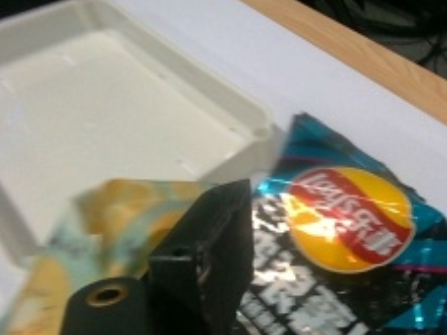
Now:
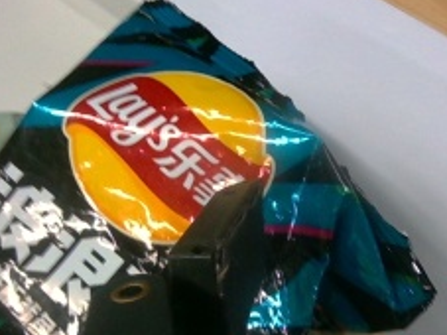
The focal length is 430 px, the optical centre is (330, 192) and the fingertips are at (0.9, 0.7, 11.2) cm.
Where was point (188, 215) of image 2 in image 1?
[361, 255]
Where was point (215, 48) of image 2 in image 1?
[352, 150]
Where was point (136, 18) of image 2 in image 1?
[299, 128]
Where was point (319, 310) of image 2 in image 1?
[437, 322]
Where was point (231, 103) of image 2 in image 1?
[385, 189]
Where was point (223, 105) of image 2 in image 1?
[381, 190]
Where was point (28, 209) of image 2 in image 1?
[273, 260]
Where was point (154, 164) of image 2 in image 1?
[342, 223]
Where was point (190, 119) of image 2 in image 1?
[363, 197]
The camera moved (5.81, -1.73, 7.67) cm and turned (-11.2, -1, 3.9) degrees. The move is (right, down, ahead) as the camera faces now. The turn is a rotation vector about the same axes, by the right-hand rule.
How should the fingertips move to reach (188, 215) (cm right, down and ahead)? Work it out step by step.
In image 1: (361, 255)
Lens distortion: small
With the camera's turn undone = (361, 255) rotated by (11.2, 1, -3.9) degrees = (370, 168)
Shift in x = 370 - 188 = 182 px
Pixels from centre = 370 - 330 = 40 px
Depth = (focal length · move right - pixels from centre · move ahead) / shift = (430 · 5.81 - 40 · 7.67) / 182 = (2498.3 - 306.8) / 182 = 2191.5 / 182 = 12.0 cm
Right of the camera = (x - centre x) · depth / focal length = (188 - 330) · 12.0 / 430 = -4.0 cm
Down from the camera = (y - centre y) · depth / focal length = (215 - 192) · 12.0 / 430 = 0.6 cm
Offset = (right, down, depth) - fingertips = (-4.0, 0.6, 12.0) - (0.9, 0.7, 11.2) = (-4.9, -0.1, 0.8) cm
Between the fingers? maybe
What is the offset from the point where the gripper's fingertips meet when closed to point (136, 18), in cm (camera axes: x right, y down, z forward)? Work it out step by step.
In image 1: (299, 128)
Lens distortion: small
With the camera's turn undone = (299, 128) rotated by (11.2, 1, -3.9) degrees = (298, 41)
Shift in x = 298 - 136 = 162 px
Pixels from centre = 298 - 330 = -32 px
Depth = (focal length · move right - pixels from centre · move ahead) / shift = (430 · 5.81 - (-32) · 7.67) / 162 = (2498.3 - (-245.44)) / 162 = 2743.74 / 162 = 16.9 cm
Right of the camera = (x - centre x) · depth / focal length = (136 - 330) · 16.9 / 430 = -7.6 cm
Down from the camera = (y - centre y) · depth / focal length = (18 - 192) · 16.9 / 430 = -6.8 cm
Offset = (right, down, depth) - fingertips = (-7.6, -6.8, 16.9) - (0.9, 0.7, 11.2) = (-8.5, -7.5, 5.7) cm
Between the fingers? no
